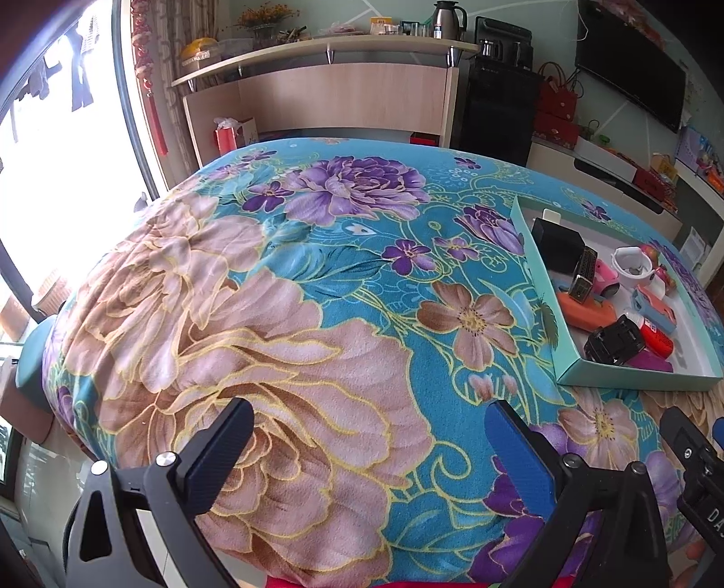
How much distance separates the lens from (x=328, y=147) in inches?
16.78

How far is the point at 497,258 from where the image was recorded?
23.9cm

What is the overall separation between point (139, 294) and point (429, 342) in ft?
0.89

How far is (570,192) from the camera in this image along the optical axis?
357mm

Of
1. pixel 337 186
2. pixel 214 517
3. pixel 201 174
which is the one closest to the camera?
pixel 214 517

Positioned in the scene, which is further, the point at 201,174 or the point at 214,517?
the point at 201,174

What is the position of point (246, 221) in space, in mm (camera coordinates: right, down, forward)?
(-132, -107, 271)

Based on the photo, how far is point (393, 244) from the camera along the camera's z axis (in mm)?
243

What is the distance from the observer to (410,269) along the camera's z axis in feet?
0.72

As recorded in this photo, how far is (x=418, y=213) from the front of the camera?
28.0 centimetres

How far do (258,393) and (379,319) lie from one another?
0.305 feet

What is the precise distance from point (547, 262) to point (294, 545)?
29.5 cm

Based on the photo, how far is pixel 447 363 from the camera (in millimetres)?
169

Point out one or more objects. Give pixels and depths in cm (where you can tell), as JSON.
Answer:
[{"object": "wooden counter", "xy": [335, 100], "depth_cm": 114.8}, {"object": "floral cloth", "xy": [281, 326], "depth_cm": 18.6}, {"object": "black toy car", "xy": [613, 344]}, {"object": "mint-green shallow box", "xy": [634, 376]}]

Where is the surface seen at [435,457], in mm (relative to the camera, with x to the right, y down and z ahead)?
(36, 74, 133)

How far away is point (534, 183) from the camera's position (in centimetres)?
35.9

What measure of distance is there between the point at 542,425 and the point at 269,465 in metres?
0.16

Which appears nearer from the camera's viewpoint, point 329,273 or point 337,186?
point 329,273
